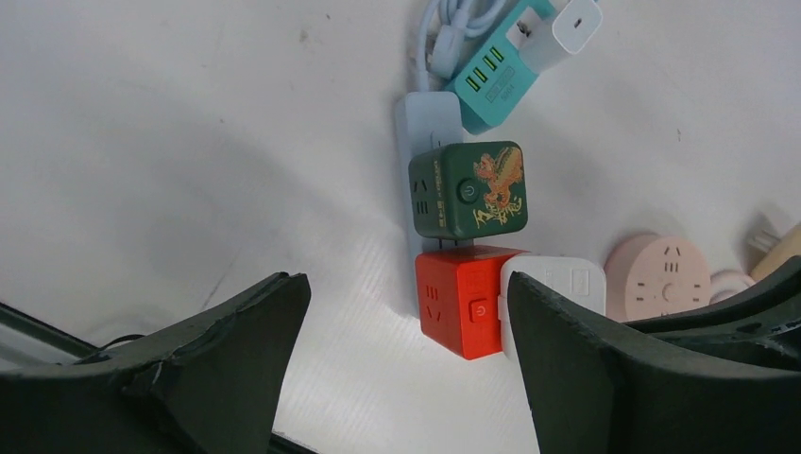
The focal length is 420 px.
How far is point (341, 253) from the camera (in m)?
0.32
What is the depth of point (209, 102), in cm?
29.5
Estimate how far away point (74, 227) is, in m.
0.28
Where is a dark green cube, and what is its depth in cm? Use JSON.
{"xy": [466, 175], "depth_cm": 24.7}
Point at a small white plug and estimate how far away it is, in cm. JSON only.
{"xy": [560, 37], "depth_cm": 28.3}
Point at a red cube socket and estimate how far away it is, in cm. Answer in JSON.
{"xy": [457, 273], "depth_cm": 24.7}
